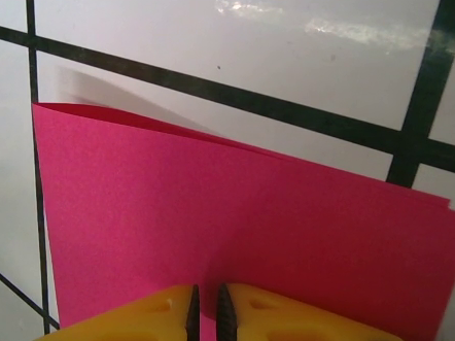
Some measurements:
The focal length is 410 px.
In gripper terms, how much left/right and up/down until the tool tip points at the sheet seen at (224, 222)?
a: right by 2 millimetres, down by 21 millimetres
b: right by 2 millimetres, up by 21 millimetres
b
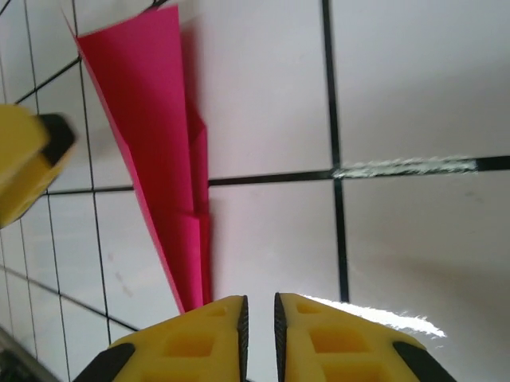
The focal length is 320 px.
In gripper terms, how much left/right and up/down until the tool tip points at the plane?
a: right by 57 millimetres, down by 22 millimetres
b: left by 57 millimetres, up by 22 millimetres
c: left by 57 millimetres, down by 22 millimetres
d: right by 57 millimetres, up by 22 millimetres
b
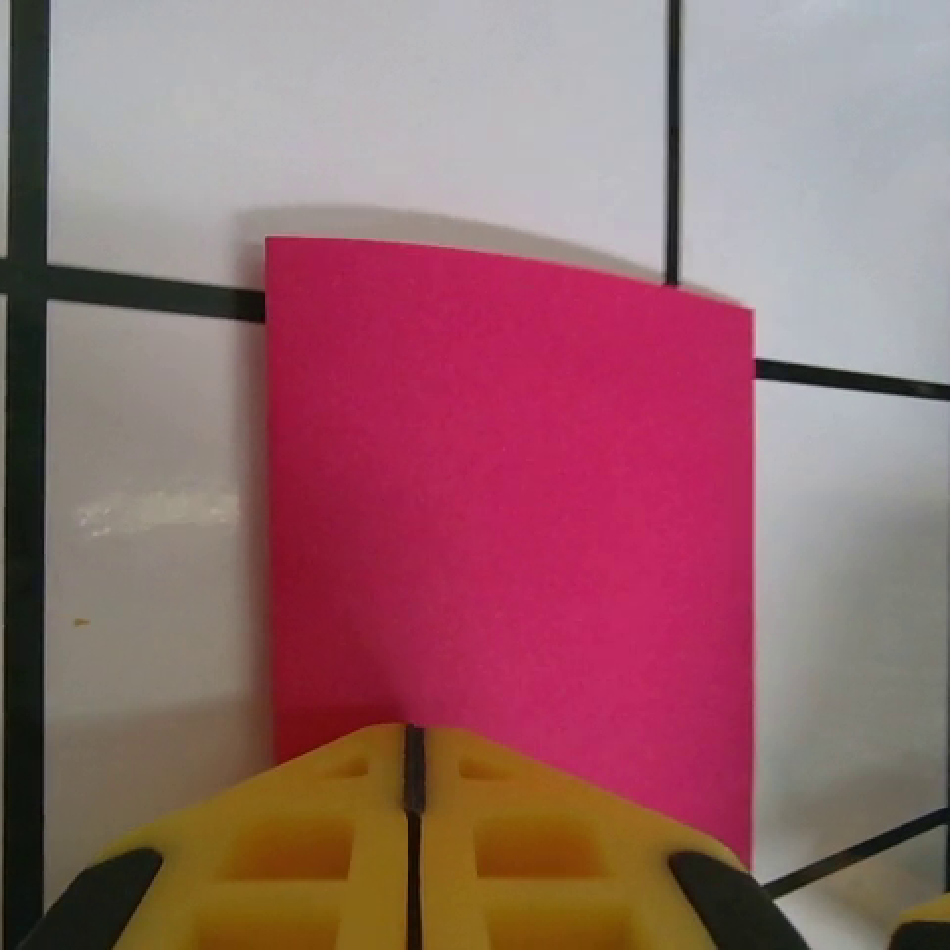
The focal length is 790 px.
In gripper terms, how much left/right and up/down until the tool tip points at the paper seen at (511, 515)?
right by 14 millimetres, up by 17 millimetres
